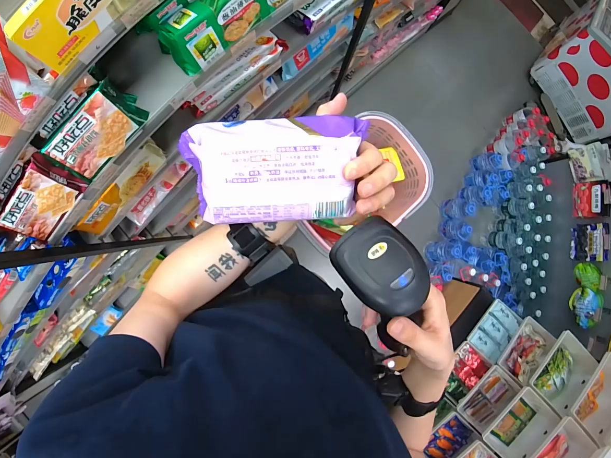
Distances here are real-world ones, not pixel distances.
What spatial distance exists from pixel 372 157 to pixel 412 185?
713mm

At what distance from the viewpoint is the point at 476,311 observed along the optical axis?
3.951 ft

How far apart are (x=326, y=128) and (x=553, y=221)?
5.596ft

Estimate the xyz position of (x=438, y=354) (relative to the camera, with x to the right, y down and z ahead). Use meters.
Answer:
(0.145, 0.132, 0.303)

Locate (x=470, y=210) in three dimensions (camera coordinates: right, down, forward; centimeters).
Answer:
(81.9, -9.0, 143.5)

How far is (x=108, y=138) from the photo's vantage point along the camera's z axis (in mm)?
407

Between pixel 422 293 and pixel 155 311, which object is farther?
pixel 155 311

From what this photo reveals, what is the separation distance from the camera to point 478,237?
1674mm

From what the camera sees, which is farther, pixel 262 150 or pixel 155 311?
pixel 155 311

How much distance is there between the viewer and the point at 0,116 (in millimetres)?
232

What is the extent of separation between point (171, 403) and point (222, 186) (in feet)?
0.65

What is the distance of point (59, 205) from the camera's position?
406mm

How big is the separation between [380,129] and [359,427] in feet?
2.85

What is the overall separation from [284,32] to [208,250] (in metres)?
0.55

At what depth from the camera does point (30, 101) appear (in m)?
0.26

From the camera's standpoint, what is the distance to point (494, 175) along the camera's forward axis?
4.593 feet

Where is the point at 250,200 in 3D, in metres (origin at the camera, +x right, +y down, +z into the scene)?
(-0.053, -0.028, 0.304)

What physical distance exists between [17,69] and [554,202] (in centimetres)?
201.6

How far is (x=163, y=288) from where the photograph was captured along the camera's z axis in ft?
1.25

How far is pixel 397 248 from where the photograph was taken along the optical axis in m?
0.28
